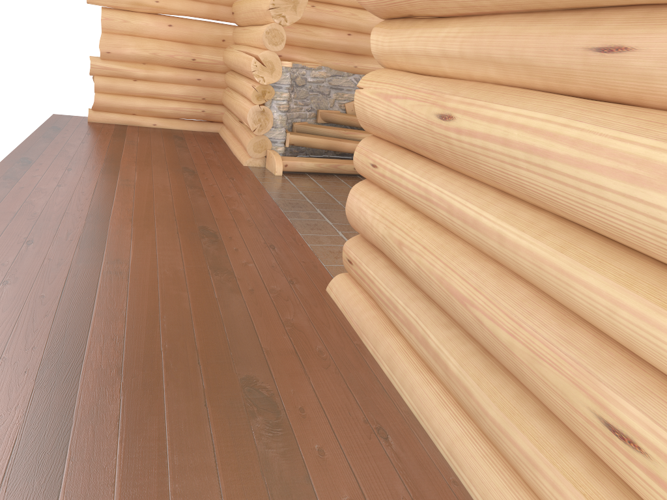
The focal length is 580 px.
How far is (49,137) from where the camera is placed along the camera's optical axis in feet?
28.4

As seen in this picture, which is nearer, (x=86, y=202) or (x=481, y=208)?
(x=481, y=208)

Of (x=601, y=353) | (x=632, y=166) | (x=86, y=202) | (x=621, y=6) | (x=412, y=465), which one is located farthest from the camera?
(x=86, y=202)

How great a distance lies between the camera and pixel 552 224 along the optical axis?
2214mm

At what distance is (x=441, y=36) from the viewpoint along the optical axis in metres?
3.11

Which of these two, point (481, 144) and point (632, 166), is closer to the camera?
point (632, 166)

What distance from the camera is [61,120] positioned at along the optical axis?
10177mm

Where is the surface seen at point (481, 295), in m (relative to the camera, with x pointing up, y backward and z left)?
(-0.20, -2.50, -0.64)

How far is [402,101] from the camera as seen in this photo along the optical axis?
10.8ft

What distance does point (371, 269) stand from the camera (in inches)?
148

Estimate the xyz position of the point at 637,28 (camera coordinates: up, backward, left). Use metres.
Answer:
(0.72, -1.88, -0.99)

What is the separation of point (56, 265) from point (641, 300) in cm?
380

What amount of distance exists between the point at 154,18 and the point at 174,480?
9.69 m

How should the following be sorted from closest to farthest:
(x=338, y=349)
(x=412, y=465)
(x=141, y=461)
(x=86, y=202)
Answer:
(x=141, y=461) < (x=412, y=465) < (x=338, y=349) < (x=86, y=202)

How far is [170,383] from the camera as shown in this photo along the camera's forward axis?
2.93m

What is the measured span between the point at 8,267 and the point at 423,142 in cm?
298

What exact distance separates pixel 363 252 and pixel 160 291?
1418 millimetres

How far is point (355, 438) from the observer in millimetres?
2690

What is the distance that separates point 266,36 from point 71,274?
484 cm

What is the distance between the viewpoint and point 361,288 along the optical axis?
4.05 m

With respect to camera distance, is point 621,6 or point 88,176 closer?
point 621,6

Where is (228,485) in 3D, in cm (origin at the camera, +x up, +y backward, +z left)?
(-94, -231, 42)

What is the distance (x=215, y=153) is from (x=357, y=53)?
9.46ft
